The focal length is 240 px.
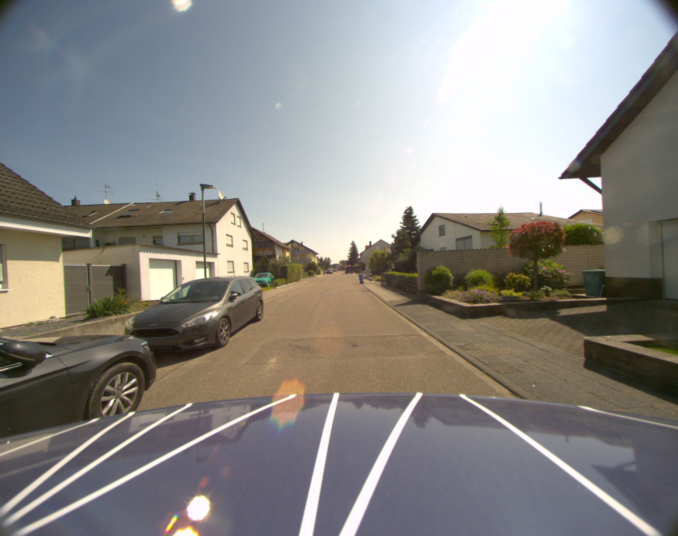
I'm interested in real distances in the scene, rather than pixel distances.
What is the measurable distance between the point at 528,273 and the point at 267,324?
34.4 ft

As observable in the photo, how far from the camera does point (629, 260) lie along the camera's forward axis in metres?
7.16

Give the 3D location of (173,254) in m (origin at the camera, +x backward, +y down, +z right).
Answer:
(-12.87, -0.70, -8.74)

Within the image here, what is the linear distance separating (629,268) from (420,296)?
606 centimetres

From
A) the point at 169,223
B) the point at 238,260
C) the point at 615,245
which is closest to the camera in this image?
the point at 615,245

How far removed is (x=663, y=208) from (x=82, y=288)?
17915mm

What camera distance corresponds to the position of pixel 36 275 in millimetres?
7279

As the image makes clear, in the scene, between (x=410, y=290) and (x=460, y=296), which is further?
(x=410, y=290)

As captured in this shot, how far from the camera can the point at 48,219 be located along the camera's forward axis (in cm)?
731

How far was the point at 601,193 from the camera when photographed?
25.2 ft

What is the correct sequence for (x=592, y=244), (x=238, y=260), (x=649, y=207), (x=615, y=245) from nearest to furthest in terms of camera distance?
(x=649, y=207) < (x=615, y=245) < (x=592, y=244) < (x=238, y=260)

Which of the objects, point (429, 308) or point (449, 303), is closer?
point (449, 303)

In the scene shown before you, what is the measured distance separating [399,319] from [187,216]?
24.7 metres

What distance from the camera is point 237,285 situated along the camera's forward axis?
6708 mm

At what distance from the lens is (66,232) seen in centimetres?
764

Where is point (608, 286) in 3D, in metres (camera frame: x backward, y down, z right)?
(-7.73, 0.57, 8.41)

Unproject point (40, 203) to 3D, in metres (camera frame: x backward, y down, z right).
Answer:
(-7.81, -2.05, -9.61)

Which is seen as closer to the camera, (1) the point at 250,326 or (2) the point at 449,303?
(1) the point at 250,326

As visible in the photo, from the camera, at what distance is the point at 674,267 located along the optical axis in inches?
256

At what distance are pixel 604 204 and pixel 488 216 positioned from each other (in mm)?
23218

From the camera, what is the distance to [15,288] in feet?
22.2

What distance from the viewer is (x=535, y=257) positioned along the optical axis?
793 centimetres

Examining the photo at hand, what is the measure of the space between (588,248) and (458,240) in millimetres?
14882
